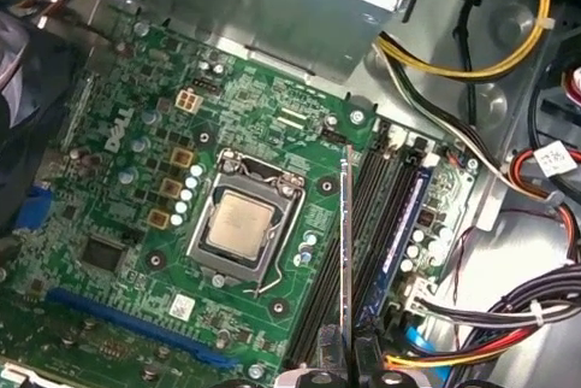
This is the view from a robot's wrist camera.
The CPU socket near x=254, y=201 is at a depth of 269 mm.
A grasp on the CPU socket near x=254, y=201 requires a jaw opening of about 51 mm.
